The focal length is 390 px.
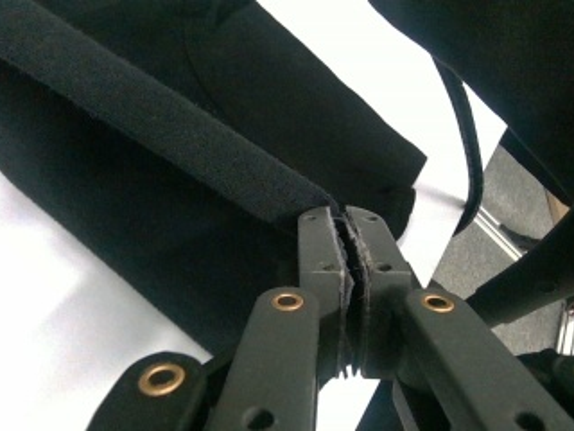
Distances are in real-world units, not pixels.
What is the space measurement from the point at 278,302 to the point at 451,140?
342 mm

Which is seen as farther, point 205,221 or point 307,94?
point 307,94

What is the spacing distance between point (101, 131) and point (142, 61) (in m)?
0.069

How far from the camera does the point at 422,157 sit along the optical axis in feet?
1.082

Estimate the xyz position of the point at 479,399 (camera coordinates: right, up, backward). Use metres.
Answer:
(0.025, -0.024, -0.049)

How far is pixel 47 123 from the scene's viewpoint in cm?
21.7

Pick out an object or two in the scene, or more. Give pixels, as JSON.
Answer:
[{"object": "black garment", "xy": [146, 135]}]

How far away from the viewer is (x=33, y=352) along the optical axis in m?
0.176

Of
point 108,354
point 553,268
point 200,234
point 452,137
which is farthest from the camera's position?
point 553,268

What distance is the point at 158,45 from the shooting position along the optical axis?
27.4cm

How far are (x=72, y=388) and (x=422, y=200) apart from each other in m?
0.264

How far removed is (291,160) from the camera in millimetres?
274

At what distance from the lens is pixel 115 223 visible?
0.210 m

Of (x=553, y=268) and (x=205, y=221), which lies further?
(x=553, y=268)

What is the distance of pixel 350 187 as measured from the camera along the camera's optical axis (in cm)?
28.3

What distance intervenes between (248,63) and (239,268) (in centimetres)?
16.1

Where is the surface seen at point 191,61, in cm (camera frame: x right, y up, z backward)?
(-6.7, 10.8, -27.6)

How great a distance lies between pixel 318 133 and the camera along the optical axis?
0.293 m
